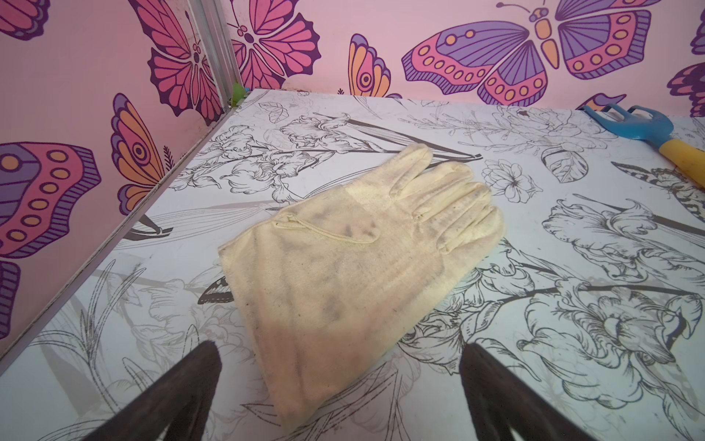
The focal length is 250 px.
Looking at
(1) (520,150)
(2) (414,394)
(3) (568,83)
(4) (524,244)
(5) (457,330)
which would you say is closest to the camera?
(2) (414,394)

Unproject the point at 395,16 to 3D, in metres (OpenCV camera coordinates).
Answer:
(0.078, -0.263, 0.347)

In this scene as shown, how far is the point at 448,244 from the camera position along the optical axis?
19.7 centimetres

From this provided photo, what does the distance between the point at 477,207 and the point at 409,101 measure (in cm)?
22.6

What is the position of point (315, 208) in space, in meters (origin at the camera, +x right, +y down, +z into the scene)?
(-0.022, -0.007, 0.225)

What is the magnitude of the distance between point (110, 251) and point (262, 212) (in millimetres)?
131

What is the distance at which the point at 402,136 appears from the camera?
0.318 meters

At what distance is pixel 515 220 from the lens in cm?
22.6

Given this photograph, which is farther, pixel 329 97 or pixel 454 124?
pixel 329 97

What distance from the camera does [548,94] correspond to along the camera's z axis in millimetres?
376

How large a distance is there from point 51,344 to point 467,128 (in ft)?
1.441

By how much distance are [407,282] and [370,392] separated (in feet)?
0.229

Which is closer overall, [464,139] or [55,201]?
[55,201]

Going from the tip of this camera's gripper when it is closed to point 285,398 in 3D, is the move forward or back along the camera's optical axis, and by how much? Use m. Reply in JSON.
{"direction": "forward", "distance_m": 0.040}

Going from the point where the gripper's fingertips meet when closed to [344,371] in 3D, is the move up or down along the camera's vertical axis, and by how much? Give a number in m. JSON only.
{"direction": "down", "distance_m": 0.036}

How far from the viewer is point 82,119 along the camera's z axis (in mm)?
241

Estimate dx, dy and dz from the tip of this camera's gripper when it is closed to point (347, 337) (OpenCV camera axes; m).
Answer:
(0.005, 0.022, 0.063)

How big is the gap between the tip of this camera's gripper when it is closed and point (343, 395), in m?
0.067

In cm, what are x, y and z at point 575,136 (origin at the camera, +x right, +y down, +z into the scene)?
(29.8, -9.4, 31.2)

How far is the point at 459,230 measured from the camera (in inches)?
8.08

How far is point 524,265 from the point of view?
0.644 feet

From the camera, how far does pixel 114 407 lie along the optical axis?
14.1 centimetres

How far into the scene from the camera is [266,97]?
39.2 centimetres

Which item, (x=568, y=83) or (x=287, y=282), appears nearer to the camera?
(x=287, y=282)

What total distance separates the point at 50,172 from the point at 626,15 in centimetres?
65.3

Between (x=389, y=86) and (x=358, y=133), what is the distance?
0.474ft

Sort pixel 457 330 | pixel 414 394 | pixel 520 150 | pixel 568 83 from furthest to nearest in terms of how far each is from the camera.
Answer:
pixel 568 83 → pixel 520 150 → pixel 457 330 → pixel 414 394
